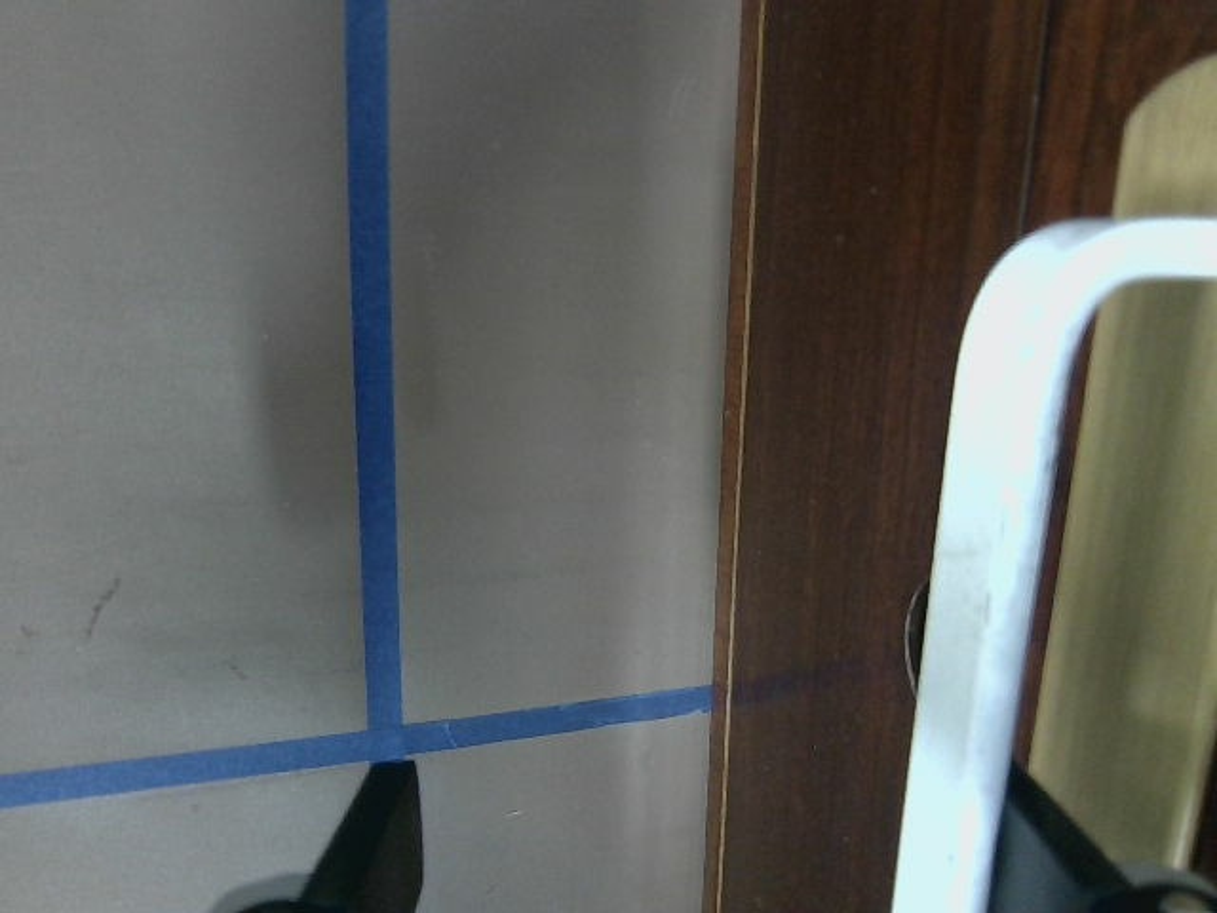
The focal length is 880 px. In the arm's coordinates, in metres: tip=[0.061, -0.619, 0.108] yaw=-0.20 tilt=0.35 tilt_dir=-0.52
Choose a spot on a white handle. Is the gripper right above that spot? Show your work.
White handle: pixel (1037, 303)
Spot straight below the gripper: (534, 575)
Error right in the picture ≈ 0.031 m
Error up in the picture ≈ 0.085 m
Picture right, in the arm's axes = (cos(yaw), sin(yaw)) = (cos(-0.20), sin(-0.20)) = (0.980, -0.199)
Picture up, in the arm's axes = (-sin(yaw), cos(yaw)) = (0.199, 0.980)
Move = error right · picture right + error up · picture up = 0.031 · (0.980, -0.199) + 0.085 · (0.199, 0.980) = (0.047, 0.077) m
Goal = tip + move = (0.061, -0.619) + (0.047, 0.077) = (0.108, -0.542) m
Distance to move = √(0.047² + 0.077²) = 0.090 m
Lined up (within 0.02 m)? 0.090 ≥ 0.02, so no
